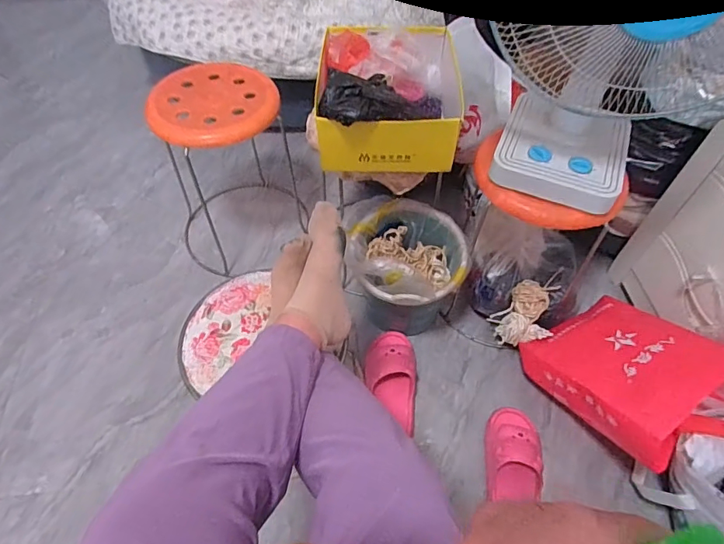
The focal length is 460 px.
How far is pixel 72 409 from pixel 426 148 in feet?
3.121

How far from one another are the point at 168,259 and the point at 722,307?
1336 mm

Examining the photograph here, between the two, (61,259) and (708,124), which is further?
(61,259)

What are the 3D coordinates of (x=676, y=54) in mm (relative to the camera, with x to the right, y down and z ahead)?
(663, -458, 973)

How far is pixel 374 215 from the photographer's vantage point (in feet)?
3.389

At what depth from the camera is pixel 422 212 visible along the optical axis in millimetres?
1046

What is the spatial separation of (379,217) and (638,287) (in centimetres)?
69.6

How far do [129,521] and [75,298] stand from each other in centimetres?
104.4

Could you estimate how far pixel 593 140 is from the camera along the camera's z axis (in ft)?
2.921

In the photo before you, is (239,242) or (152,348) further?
(239,242)

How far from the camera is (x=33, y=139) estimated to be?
1.703m

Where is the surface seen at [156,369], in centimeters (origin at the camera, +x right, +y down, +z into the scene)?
(-48.3, 22.9, 108.4)

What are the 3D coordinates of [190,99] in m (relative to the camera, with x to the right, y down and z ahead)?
(-0.386, -0.389, 1.038)

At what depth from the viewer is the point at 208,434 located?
0.437 meters

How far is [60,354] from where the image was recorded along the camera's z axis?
1.107 metres

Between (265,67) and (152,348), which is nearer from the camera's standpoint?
(152,348)

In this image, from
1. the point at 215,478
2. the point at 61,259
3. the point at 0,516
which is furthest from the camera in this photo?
the point at 61,259

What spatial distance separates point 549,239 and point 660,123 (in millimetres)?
356

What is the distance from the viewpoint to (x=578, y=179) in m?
0.811

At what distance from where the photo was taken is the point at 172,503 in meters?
0.355

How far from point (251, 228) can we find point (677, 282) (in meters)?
1.104

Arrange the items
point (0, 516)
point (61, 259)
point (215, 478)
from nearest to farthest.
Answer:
point (215, 478), point (0, 516), point (61, 259)

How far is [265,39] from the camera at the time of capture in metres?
1.394
